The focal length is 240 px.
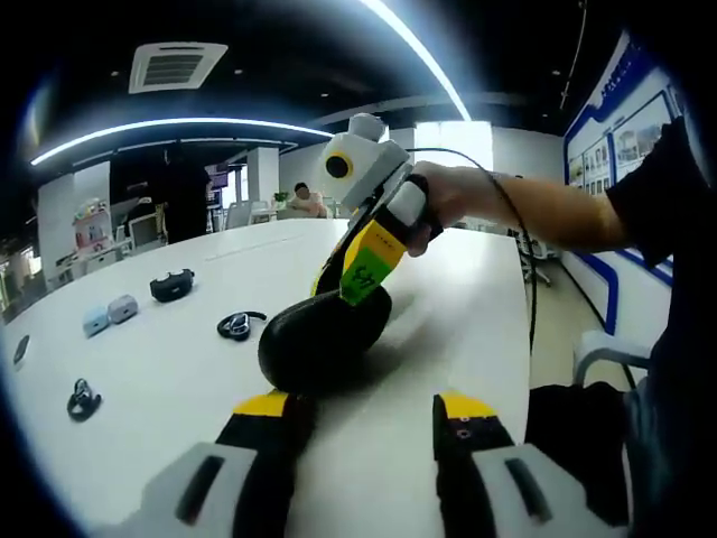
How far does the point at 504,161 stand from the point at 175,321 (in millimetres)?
4815

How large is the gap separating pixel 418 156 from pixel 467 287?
461.0cm

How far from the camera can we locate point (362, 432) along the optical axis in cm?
10.2

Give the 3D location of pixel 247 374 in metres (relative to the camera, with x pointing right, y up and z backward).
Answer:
(-0.079, -0.062, -0.138)

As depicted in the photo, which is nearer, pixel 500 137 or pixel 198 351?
pixel 198 351

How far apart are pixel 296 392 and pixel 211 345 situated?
11.0 cm

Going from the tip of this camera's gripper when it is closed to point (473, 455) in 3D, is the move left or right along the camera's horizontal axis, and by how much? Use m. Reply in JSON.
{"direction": "right", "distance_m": 0.039}

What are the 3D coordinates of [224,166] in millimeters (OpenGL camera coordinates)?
(-1866, 1555, -2485)

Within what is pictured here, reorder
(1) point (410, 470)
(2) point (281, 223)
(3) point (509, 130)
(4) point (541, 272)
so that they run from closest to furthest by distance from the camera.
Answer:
(1) point (410, 470)
(2) point (281, 223)
(4) point (541, 272)
(3) point (509, 130)

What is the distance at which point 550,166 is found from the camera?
9.474 ft

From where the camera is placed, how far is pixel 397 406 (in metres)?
0.118

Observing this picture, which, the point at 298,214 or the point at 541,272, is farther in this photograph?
the point at 298,214

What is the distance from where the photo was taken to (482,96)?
2.498m

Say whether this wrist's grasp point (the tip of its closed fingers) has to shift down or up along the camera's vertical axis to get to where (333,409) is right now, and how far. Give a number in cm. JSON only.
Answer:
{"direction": "down", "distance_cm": 1.9}

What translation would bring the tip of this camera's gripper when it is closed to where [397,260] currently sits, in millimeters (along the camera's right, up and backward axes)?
(20, 63, -3)

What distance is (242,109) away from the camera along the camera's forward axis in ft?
9.184

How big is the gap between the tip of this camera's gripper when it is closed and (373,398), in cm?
1.8

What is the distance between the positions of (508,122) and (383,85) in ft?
7.848

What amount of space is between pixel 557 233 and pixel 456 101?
378.9cm

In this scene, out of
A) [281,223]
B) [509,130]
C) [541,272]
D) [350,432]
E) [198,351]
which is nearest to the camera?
[350,432]

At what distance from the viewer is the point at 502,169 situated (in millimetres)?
3461

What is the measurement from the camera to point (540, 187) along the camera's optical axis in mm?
212

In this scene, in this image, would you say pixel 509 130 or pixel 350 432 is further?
pixel 509 130

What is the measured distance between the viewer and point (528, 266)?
2478 mm

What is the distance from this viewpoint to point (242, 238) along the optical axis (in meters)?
0.702

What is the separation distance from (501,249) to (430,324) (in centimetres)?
41.8

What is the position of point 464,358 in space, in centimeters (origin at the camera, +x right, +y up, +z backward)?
(7.2, -5.4, -15.4)
